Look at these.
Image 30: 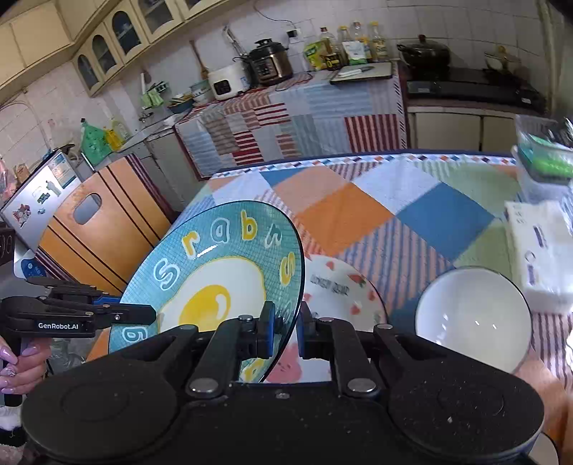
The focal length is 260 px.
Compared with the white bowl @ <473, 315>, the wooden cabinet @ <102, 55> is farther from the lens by 111.5 cm.
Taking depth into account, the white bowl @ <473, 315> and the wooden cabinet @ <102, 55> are 251.9 cm apart.
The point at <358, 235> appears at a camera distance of 37.6 cm.
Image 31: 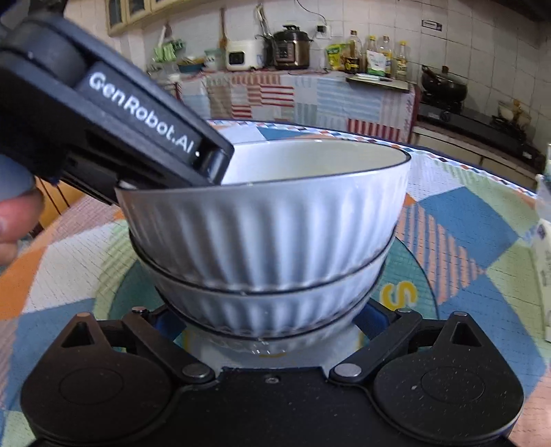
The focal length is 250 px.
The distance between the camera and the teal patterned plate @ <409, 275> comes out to 15.9 cm.
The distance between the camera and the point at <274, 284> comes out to 6.9 cm.
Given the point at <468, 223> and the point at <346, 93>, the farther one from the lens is the point at <346, 93>.
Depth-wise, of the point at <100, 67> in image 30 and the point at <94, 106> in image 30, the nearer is the point at <100, 67> in image 30.
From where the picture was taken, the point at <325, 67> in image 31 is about 126.1 cm away.
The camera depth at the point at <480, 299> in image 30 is 20.5 cm.
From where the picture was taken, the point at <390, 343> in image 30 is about 7.6 cm away.
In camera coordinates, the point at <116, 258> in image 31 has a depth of 24.7 cm.
